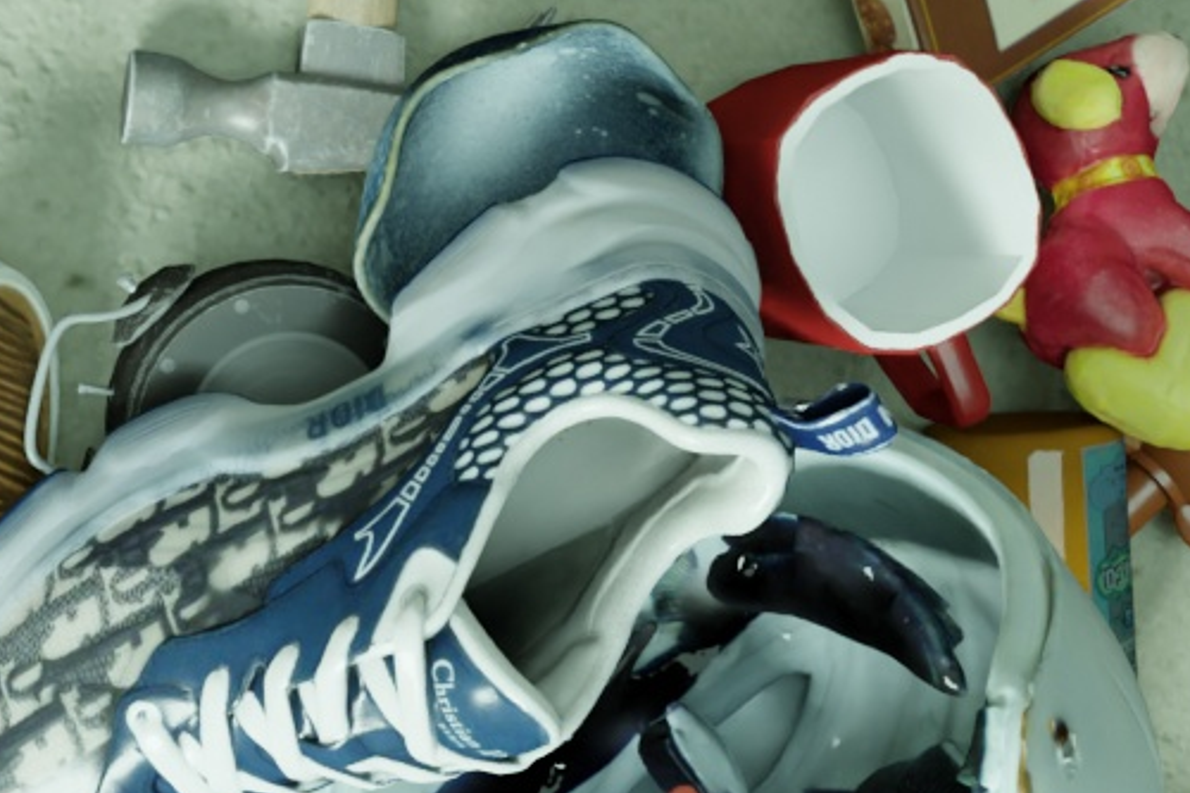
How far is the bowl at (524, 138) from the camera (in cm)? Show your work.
Endpoints: (354, 254), (718, 128)
Real size: about 11.0 cm
Apparent size = sqrt((718 - 354)^2 + (254 - 128)^2) = 385 px
Focal length: about 2180 px
Distance from the camera = focal length * real size / apparent size = 2180 * 11.0 / 385 = 62.3 cm
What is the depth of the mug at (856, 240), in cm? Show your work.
Endpoints: (922, 51), (922, 418)
Real size: about 11.2 cm
Apparent size = 418 - 51 = 367 px
Distance from the camera = focal length * real size / apparent size = 2180 * 11.2 / 367 = 66.5 cm
